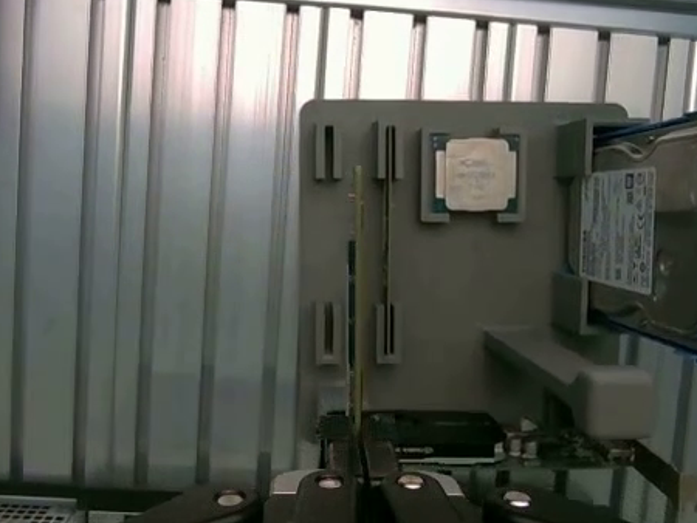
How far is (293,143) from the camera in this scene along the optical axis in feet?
1.247

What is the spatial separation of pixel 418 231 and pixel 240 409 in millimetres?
160

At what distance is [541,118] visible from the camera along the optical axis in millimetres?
385

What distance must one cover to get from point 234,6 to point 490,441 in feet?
0.977

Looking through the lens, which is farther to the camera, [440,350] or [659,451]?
[659,451]

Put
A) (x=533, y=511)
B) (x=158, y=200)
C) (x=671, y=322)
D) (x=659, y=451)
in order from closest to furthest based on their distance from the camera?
(x=533, y=511) → (x=671, y=322) → (x=158, y=200) → (x=659, y=451)

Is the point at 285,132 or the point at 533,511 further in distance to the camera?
the point at 285,132

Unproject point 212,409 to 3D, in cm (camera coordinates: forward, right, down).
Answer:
(38.8, -8.7, 9.5)

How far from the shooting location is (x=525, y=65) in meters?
0.389

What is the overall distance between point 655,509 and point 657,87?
28.3 cm

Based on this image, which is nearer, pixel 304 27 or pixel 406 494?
pixel 406 494

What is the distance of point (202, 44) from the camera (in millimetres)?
370

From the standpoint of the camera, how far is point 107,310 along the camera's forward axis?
1.238 ft

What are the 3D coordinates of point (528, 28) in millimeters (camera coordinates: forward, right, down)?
(387, 114, -148)

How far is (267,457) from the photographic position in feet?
1.293

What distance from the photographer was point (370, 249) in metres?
0.381

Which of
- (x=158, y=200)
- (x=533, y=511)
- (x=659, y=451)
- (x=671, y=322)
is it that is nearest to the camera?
(x=533, y=511)

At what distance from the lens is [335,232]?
37.8cm

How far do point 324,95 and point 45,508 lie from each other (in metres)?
0.309

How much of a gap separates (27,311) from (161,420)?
109 millimetres

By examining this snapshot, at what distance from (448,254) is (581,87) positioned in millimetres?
138

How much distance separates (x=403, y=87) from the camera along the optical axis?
382 millimetres

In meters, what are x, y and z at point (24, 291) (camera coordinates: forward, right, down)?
(0.371, -0.203, 0.019)
